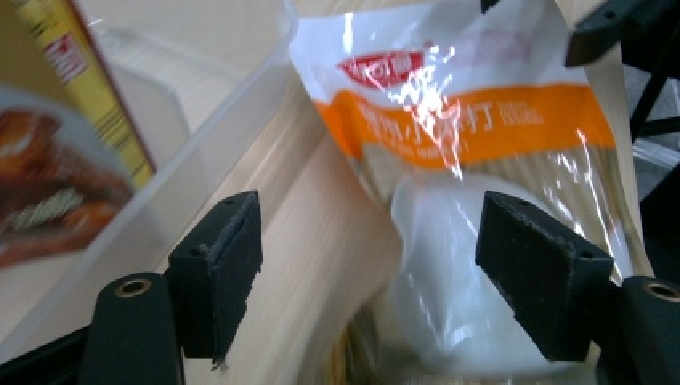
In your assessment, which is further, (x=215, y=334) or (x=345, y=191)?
(x=345, y=191)

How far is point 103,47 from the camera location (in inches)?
7.95

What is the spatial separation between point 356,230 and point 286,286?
4.1cm

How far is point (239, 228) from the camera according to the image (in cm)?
8.2

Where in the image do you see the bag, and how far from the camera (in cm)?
(472, 127), 15.8 cm

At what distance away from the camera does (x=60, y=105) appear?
0.083m

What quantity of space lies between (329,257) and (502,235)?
0.082 metres

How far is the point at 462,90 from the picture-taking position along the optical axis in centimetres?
16.7

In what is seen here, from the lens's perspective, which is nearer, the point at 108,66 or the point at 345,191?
the point at 108,66

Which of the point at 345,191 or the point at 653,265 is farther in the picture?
the point at 653,265

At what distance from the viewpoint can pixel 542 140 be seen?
15.7 centimetres

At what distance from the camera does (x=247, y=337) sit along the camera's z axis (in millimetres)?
132

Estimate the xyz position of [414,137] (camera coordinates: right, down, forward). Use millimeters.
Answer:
(34, -25, 158)

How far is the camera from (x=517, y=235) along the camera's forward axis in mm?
82

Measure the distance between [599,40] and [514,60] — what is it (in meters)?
0.043

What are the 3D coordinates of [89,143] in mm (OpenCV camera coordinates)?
(-68, -13, 93)

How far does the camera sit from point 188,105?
0.188m

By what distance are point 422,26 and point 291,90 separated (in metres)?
0.081
